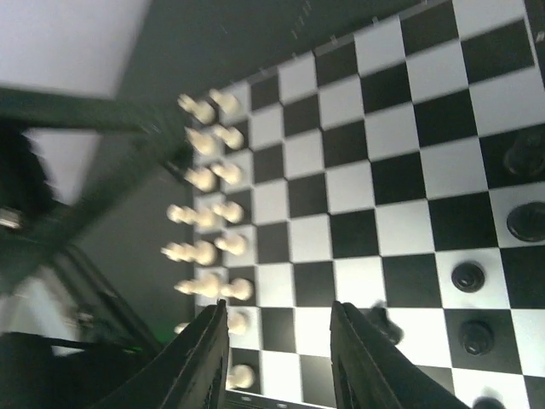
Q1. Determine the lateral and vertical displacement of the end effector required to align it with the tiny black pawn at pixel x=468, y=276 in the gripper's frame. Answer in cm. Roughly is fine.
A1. Right 10 cm / down 4 cm.

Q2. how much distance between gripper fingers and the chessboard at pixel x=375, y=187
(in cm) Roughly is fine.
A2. ~15 cm.

